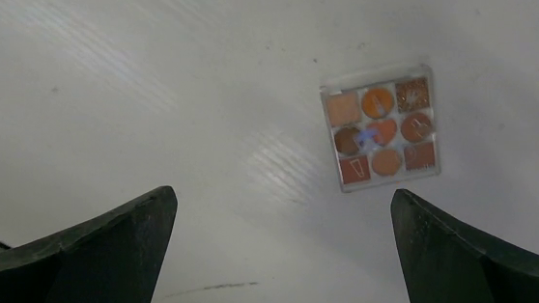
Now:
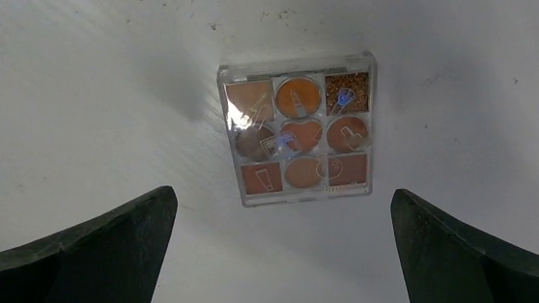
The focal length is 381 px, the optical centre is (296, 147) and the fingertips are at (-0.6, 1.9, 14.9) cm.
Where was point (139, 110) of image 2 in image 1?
[265, 123]
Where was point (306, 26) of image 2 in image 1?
[377, 51]
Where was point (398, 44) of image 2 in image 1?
[445, 56]
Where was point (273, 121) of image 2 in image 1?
[360, 122]
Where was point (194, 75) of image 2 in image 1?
[303, 94]
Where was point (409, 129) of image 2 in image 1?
[463, 119]
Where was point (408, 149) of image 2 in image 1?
[464, 135]
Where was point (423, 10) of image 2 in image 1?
[459, 29]
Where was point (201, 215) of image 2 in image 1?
[307, 206]
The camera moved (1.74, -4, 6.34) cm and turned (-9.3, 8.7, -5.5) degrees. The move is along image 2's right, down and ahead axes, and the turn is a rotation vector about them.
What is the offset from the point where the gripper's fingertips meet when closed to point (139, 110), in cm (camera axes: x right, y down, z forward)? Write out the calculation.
In image 1: (265, 123)
Lens distortion: small
With the camera's turn undone = (265, 123) rotated by (9.3, -8.7, 5.5) degrees = (210, 52)
Disparity in x = 210 − 139 = 71 px
Pixels from centre = 210 − 296 = -86 px
Depth = (focal length × move right − pixels from centre × move ahead) / disparity = (381 × 1.74 − (-86) × 6.34) / 71 = (662.94 − (-545.24)) / 71 = 1208.18 / 71 = 17.0 cm
Right of the camera = (x − centre x) × depth / focal length = (139 − 296) × 17.0 / 381 = -7.0 cm
Down from the camera = (y − centre y) × depth / focal length = (110 − 147) × 17.0 / 381 = -1.7 cm
From the fingertips = (right, down, depth) − fingertips = (-7.0, -1.7, 17.0) − (-0.6, 1.9, 14.9) = (-6.4, -3.6, 2.1) cm
Would closing now pinch that exact spot? no
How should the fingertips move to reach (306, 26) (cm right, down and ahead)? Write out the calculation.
In image 1: (377, 51)
Lens distortion: small
With the camera's turn undone = (377, 51) rotated by (9.3, -8.7, 5.5) degrees = (333, -9)
Disparity in y = -9 − 26 = -35 px
Pixels from centre = -9 − 147 = -156 px
Depth = (focal length × move down − pixels from centre × move ahead) / disparity = (381 × (-4) − (-156) × 6.34) / (-35) = (-1524 − (-989.04)) / (-35) = -534.96 / (-35) = 15.3 cm
Right of the camera = (x − centre x) × depth / focal length = (306 − 296) × 15.3 / 381 = 0.4 cm
Down from the camera = (y − centre y) × depth / focal length = (26 − 147) × 15.3 / 381 = -4.9 cm
From the fingertips = (right, down, depth) − fingertips = (0.4, -4.9, 15.3) − (-0.6, 1.9, 14.9) = (1.0, -6.8, 0.4) cm
Would closing now pinch that exact spot? no
